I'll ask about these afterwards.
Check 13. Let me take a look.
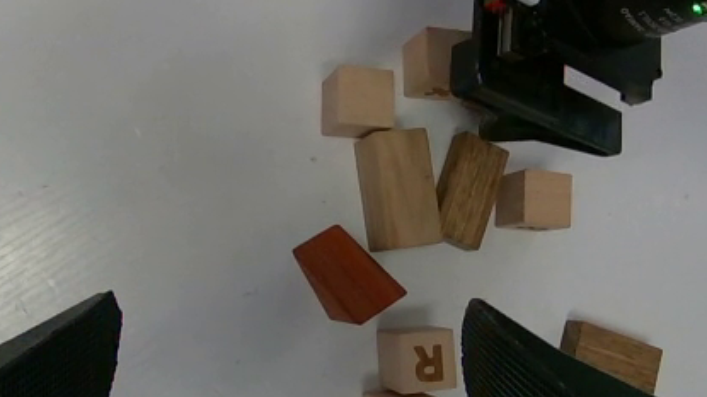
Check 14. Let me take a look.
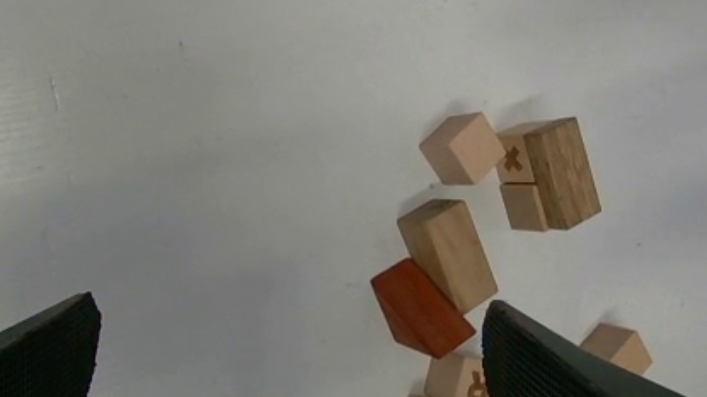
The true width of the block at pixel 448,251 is 4 cm.
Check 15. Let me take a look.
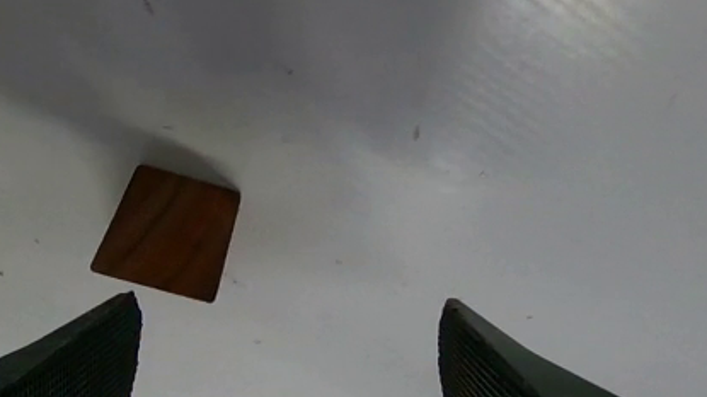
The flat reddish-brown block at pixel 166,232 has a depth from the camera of 17 cm.
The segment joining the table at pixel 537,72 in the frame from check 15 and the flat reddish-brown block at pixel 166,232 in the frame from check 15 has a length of 10 cm.
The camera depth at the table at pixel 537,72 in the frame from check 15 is 16 cm.
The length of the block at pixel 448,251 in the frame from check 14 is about 7 cm.
